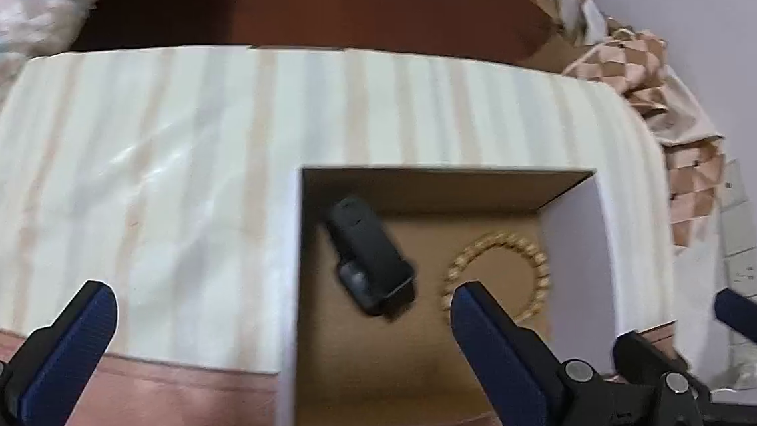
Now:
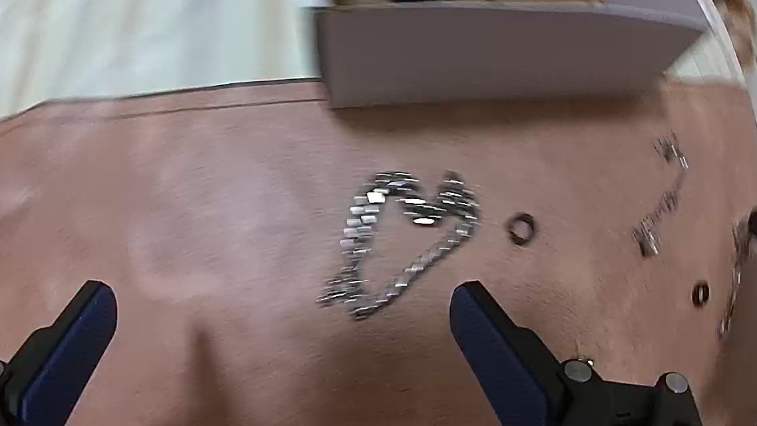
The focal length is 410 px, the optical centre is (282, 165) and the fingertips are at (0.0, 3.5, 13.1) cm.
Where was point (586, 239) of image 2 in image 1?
out of view
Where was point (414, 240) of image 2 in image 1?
out of view
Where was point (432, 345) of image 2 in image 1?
out of view
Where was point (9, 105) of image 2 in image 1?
[11, 321]
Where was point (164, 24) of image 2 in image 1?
[153, 292]
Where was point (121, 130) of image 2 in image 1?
[119, 385]
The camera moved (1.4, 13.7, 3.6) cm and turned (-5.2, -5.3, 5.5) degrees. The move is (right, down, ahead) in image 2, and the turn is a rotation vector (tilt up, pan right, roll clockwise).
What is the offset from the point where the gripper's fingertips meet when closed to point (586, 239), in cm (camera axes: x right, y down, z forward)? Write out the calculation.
Same point in image 1: out of view, so can't triangulate
Estimated depth ≈ 14.1 cm
Right of the camera ≈ 13.4 cm
Down from the camera ≈ 3.2 cm
Offset = (right, down, depth) - fingertips = (13.4, 3.2, 14.1) - (0.0, 3.5, 13.1) = (13.4, -0.3, 1.0) cm
Between the fingers? no
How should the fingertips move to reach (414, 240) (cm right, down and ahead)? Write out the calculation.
Same point in image 1: out of view, so can't triangulate
Estimated depth ≈ 15.4 cm
Right of the camera ≈ 5.2 cm
Down from the camera ≈ 3.0 cm
Offset = (right, down, depth) - fingertips = (5.2, 3.0, 15.4) - (0.0, 3.5, 13.1) = (5.2, -0.5, 2.3) cm
Between the fingers? no
